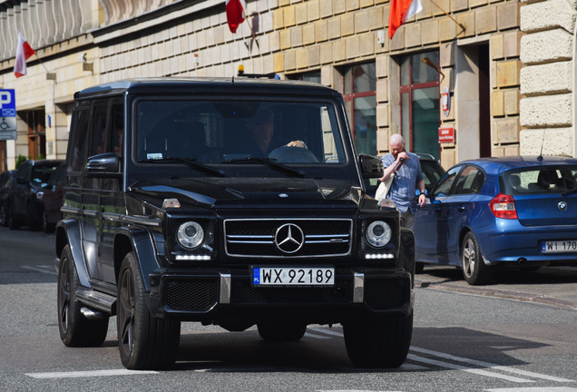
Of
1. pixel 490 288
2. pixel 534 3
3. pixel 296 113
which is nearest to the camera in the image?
pixel 296 113

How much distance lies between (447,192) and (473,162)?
1.95 feet

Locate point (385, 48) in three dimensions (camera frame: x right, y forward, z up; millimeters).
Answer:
(2074, 26641, 3165)

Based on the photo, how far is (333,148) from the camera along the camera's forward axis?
8.75 metres

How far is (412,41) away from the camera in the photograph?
1008 inches

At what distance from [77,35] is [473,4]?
2617 cm

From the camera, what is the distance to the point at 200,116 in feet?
28.3

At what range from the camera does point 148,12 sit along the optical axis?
3838 cm

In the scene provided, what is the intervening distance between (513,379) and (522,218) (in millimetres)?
6951

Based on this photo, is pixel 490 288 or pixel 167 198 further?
pixel 490 288

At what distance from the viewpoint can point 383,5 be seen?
86.1ft

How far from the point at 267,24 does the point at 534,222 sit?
60.1ft

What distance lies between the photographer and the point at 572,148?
67.3 feet

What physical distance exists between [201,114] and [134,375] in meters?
1.96

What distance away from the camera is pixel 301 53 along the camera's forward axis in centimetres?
3017

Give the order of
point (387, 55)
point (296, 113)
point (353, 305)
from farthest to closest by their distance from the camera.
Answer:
point (387, 55) > point (296, 113) > point (353, 305)

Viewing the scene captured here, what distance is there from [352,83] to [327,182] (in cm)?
2076

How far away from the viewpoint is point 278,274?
7340 millimetres

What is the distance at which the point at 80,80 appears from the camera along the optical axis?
46.4 meters

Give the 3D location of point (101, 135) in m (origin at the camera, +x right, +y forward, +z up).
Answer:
(-1.39, 9.23, 0.45)

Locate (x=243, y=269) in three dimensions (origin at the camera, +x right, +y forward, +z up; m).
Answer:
(-0.27, 7.37, -0.43)

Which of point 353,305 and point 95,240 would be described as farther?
point 95,240

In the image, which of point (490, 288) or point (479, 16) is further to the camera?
point (479, 16)
